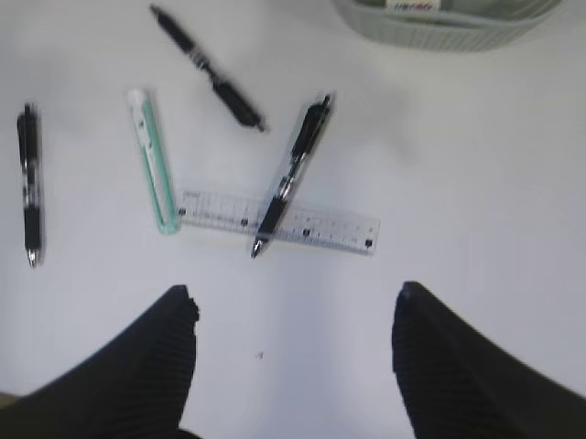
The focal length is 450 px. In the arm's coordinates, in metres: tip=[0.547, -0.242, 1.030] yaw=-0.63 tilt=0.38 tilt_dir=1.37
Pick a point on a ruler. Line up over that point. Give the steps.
Ruler: pixel (320, 221)
Where the gripper would land: (334, 211)
Offset right in the picture ≈ -0.011 m
Offset up in the picture ≈ -0.009 m
Picture right, in the arm's axes = (cos(yaw), sin(yaw)) = (cos(-0.63), sin(-0.63)) = (0.808, -0.589)
Picture up, in the arm's axes = (-sin(yaw), cos(yaw)) = (0.589, 0.808)
Move = offset right * picture right + offset up * picture up = -0.011 * (0.808, -0.589) + (-0.009) * (0.589, 0.808) = (-0.014, -0.001) m
New position = tip + move = (0.547, -0.242) + (-0.014, -0.001) = (0.533, -0.243) m
Distance to move = sqrt((-0.014)^2 + (-0.001)^2) = 0.014 m
Lined up to begin with (within 0.02 m)? 0.014 < 0.02, so yes
